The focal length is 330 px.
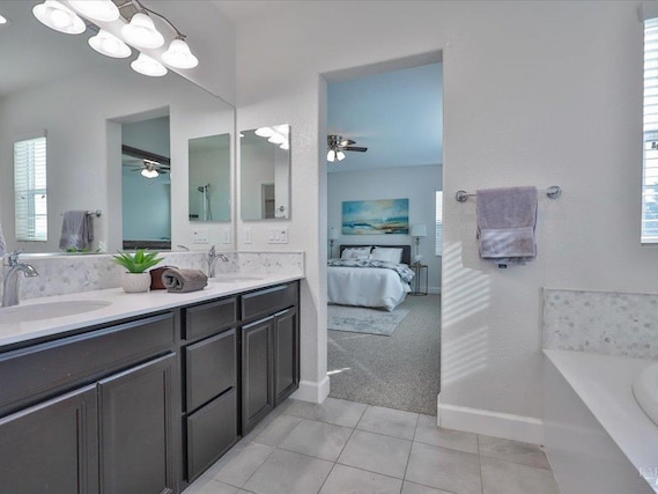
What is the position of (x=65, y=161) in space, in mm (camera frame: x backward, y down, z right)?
(-1476, -393, -1213)

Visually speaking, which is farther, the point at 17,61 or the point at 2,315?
the point at 17,61

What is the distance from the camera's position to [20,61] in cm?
132

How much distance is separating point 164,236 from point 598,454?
2.26 metres

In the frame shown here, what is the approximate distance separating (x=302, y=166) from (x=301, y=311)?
3.32ft

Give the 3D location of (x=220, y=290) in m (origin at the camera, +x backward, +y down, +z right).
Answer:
(-1.53, 0.21, -0.51)

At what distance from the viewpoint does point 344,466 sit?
5.20ft

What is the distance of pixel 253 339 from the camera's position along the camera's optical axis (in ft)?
5.73

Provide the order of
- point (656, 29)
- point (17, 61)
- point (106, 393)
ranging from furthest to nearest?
point (656, 29)
point (17, 61)
point (106, 393)

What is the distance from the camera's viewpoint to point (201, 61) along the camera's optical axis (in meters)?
2.19

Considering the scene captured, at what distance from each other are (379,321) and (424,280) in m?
2.71

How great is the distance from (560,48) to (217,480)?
8.92 feet

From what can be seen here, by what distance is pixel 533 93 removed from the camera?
1.80 metres

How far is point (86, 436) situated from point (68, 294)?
0.76m

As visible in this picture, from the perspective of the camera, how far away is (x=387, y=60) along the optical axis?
6.81ft

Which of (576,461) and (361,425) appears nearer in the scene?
(576,461)

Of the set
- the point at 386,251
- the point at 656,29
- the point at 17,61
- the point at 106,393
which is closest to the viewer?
the point at 106,393

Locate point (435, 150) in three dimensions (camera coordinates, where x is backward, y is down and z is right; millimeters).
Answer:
(-5648, -1630, 1798)

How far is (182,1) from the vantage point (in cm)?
202

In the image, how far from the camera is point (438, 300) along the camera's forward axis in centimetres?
595

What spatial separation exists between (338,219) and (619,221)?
19.0 ft

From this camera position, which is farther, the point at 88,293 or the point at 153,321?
the point at 88,293

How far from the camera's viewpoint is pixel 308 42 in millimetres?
2256
